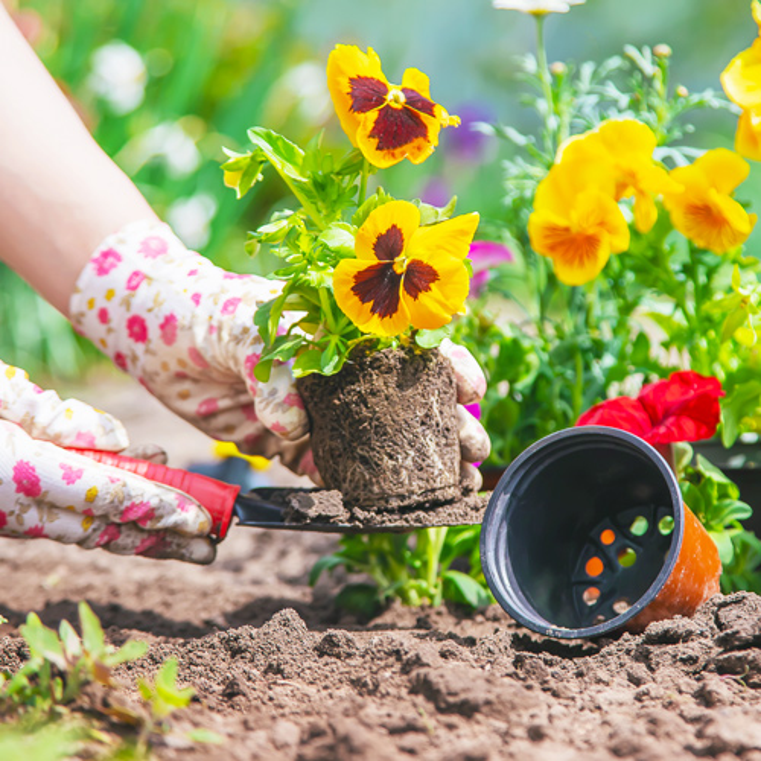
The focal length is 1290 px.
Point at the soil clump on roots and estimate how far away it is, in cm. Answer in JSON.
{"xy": [387, 429], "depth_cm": 54.9}
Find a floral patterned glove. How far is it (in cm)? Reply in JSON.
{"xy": [210, 343], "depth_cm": 59.9}
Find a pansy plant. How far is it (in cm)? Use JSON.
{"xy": [356, 232], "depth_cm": 53.7}
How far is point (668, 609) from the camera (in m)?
0.53
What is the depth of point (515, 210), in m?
0.69
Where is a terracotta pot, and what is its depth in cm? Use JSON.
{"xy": [594, 536], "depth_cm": 58.1}
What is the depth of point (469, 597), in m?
0.63
